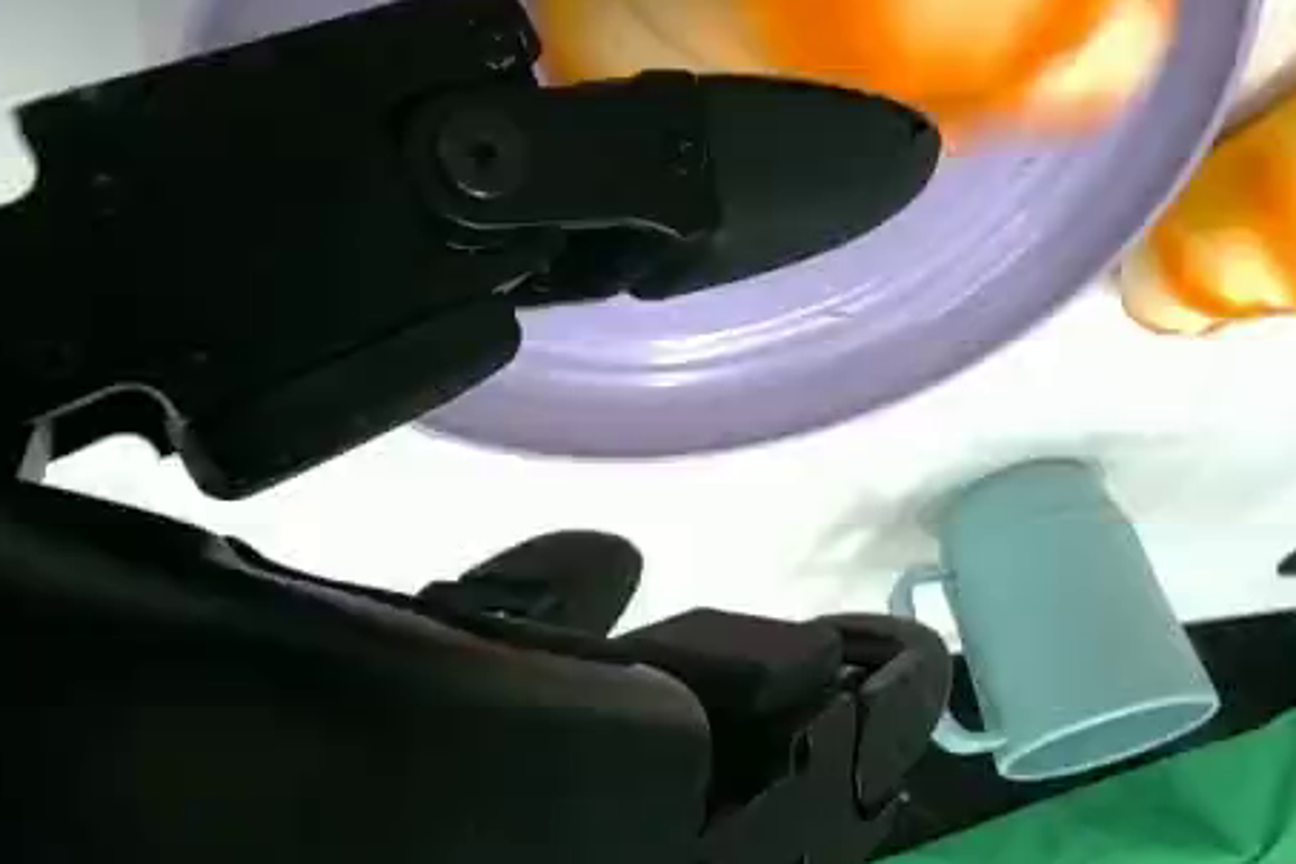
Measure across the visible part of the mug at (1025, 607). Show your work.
Physical size ≈ 11.8 cm
Endpoints: (966, 484), (1102, 768)
Apparent size = √((1102 - 966)² + (768 - 484)²) = 315 px
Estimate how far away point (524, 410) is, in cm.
27.1
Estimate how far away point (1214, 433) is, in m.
0.418
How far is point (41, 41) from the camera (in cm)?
18.2
